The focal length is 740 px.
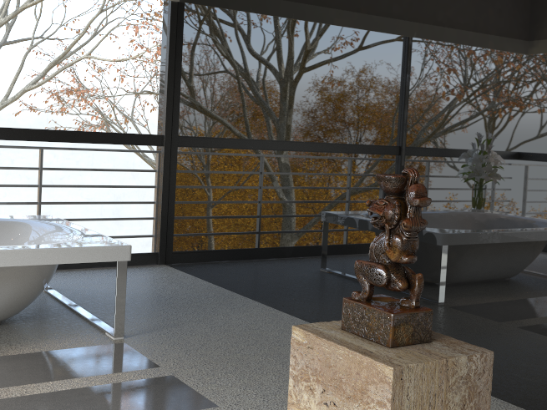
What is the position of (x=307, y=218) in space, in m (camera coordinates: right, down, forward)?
(0.21, 0.08, 4.58)

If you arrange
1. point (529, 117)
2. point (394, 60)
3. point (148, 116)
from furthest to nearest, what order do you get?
point (148, 116)
point (394, 60)
point (529, 117)

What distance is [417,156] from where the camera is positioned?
3.82 m

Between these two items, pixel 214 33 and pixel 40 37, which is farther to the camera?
pixel 40 37

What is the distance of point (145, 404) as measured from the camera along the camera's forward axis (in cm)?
305

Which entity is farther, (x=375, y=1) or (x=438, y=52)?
(x=375, y=1)

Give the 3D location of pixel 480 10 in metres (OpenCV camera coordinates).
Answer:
(0.96, -0.91, 3.49)

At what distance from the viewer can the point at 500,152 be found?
3.41 meters

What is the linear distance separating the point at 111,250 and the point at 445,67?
193 centimetres

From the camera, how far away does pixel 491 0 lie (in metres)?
3.44

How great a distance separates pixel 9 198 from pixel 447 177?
470cm

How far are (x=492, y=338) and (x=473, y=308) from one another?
0.16m

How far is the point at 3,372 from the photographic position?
3.31 meters

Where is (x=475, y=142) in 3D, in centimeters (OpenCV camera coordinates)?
(94, -29, 352)

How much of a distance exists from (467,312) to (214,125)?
2.59 m

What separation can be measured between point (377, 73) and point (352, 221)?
2.75 ft

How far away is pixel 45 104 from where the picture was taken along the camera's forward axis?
721cm

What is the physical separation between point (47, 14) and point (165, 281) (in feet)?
11.3

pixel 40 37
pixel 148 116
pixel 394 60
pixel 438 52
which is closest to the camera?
pixel 438 52

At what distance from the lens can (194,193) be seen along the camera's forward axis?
18.9 feet

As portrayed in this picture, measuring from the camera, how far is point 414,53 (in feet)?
12.6

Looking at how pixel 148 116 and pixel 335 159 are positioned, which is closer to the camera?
pixel 335 159

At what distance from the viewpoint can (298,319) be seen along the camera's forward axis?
4643mm
